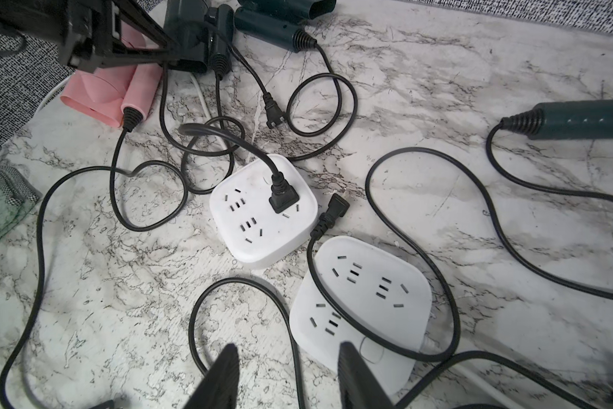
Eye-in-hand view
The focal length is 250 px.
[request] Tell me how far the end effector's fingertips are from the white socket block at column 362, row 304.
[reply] Around 4.9 inches to the white socket block at column 362, row 304.
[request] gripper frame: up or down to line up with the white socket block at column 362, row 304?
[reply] To aim directly at the white socket block at column 362, row 304, the end effector must shift, in its own frame, down.
